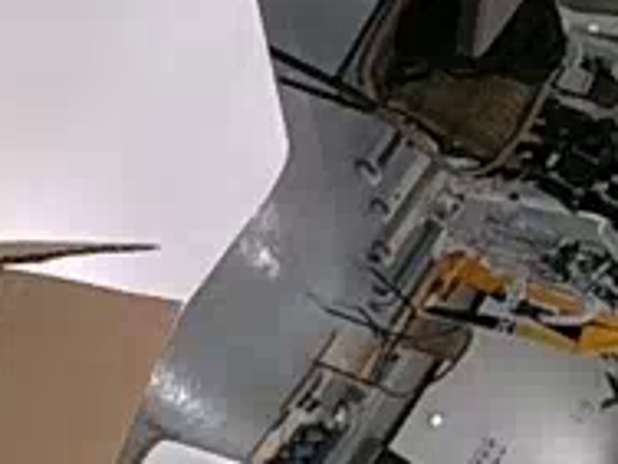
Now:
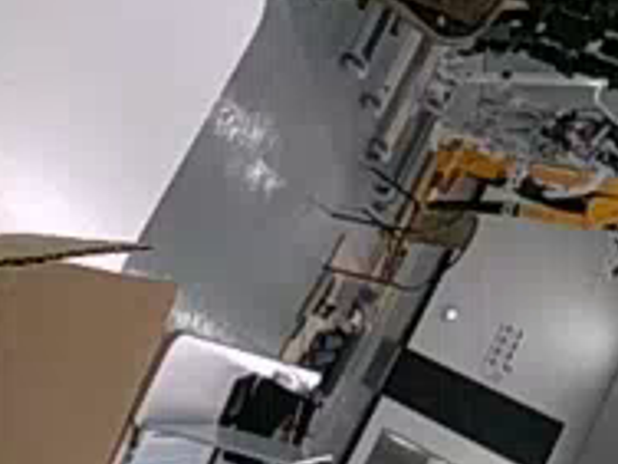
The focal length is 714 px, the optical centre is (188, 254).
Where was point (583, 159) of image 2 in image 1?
[581, 291]
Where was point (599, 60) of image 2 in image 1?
[604, 202]
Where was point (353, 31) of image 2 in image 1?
[370, 138]
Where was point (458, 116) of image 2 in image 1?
[463, 230]
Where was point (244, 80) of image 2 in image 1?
hidden
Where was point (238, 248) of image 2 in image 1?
[231, 334]
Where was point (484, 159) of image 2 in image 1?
[485, 273]
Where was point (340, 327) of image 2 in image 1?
[323, 422]
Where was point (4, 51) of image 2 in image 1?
[34, 212]
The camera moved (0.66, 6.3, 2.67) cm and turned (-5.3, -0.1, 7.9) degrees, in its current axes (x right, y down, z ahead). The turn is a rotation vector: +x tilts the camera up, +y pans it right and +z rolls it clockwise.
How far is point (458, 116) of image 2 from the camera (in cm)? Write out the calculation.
Match in image 1: (463, 230)
Lens distortion: small
Without the rotation = (463, 230) rotated by (5.3, 0.1, -7.9) degrees = (457, 125)
Parallax in y = 125 − 116 = 9 px, too small to triangulate
Estimated depth ≈ 501.9 cm
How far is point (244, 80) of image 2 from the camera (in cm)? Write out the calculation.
Match in image 1: hidden, so can't triangulate
Estimated depth ≈ 258.0 cm
